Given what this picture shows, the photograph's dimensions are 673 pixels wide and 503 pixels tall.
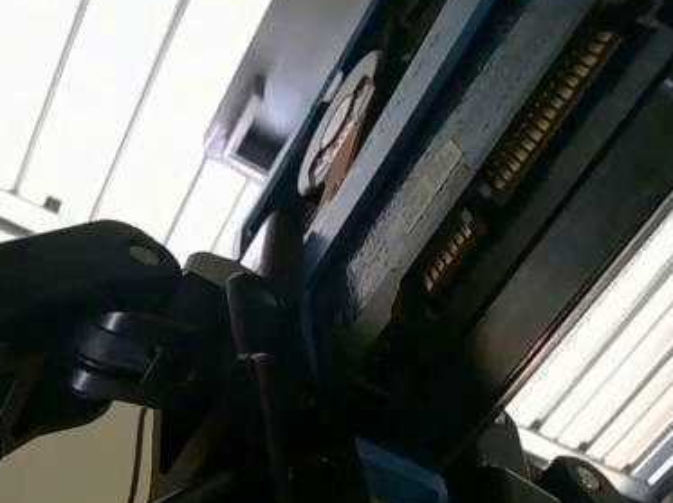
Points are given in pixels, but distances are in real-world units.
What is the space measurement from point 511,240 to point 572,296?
0.012 metres

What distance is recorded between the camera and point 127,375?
0.104 metres

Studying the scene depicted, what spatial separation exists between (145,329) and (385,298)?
1.48 inches

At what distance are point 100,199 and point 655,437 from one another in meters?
0.372

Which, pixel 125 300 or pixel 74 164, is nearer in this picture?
pixel 125 300

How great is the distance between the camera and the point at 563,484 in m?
0.116

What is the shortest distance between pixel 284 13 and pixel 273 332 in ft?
0.827

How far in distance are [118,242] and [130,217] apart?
27.9 cm

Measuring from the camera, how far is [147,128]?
1.177 ft

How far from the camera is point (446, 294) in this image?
10.9cm

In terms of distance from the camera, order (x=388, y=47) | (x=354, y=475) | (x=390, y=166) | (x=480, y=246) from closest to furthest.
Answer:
(x=354, y=475) < (x=480, y=246) < (x=390, y=166) < (x=388, y=47)

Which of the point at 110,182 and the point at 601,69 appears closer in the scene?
the point at 601,69

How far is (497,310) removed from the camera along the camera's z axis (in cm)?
10.4

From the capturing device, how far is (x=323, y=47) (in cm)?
33.8

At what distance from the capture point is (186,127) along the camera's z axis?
359 millimetres

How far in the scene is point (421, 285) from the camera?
0.369ft

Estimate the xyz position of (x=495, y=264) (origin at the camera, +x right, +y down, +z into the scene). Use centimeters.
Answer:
(2.3, 0.2, 10.4)

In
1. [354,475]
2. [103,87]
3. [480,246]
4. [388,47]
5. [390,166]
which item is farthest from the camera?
[103,87]

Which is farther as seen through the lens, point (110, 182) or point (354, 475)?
point (110, 182)

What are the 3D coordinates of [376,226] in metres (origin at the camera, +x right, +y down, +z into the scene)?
(0.007, -0.004, 0.130)

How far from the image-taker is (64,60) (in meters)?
0.344

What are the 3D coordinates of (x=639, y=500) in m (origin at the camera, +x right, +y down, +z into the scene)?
(0.208, 0.171, 0.481)
